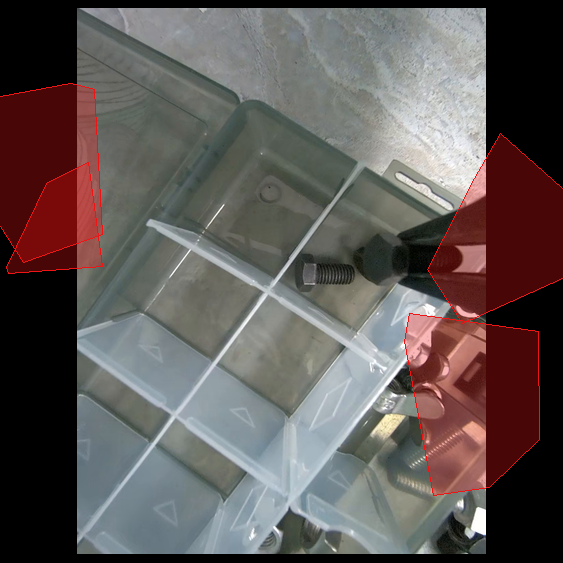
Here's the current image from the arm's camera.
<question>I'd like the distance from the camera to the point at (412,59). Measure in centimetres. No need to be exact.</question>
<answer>15cm</answer>
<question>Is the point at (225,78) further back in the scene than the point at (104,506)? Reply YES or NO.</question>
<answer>YES</answer>
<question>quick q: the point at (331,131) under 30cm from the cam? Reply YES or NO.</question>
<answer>YES</answer>
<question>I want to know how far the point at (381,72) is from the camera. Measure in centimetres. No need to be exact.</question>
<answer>15cm</answer>
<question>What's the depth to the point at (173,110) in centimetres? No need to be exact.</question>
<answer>16cm</answer>
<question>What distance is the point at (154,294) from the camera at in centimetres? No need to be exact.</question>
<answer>16cm</answer>
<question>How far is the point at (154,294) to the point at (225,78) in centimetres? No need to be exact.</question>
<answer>16cm</answer>
